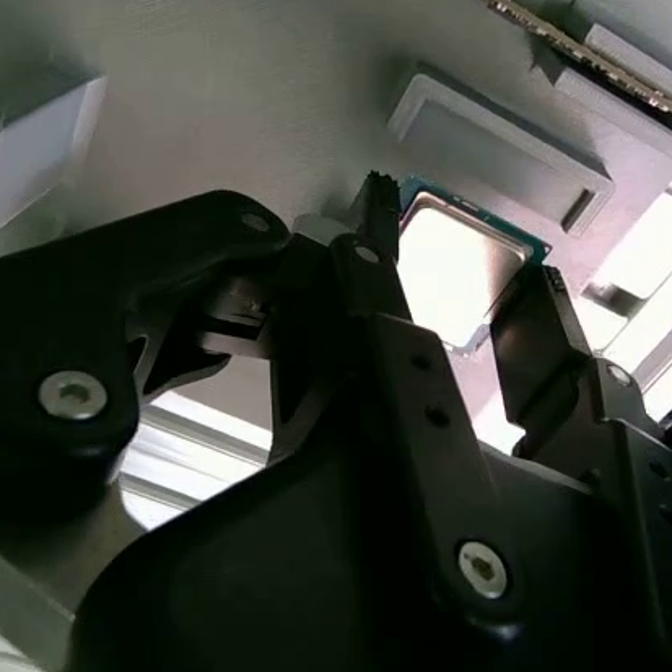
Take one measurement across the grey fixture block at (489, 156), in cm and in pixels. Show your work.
Actual size ~ 5.7 cm
Edges: (398, 106), (596, 214)
Size in the image = sqrt((596 - 398)**2 + (214 - 106)**2) = 226 px
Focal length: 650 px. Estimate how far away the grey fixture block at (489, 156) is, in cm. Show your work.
Distance = focal length * actual size / size in the image = 650 * 5.7 / 226 = 16.4 cm
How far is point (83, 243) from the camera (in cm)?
8.6
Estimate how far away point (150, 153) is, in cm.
17.2
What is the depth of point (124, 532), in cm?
6.6
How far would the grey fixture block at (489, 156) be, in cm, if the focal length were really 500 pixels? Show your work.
Distance = focal length * actual size / size in the image = 500 * 5.7 / 226 = 12.6 cm
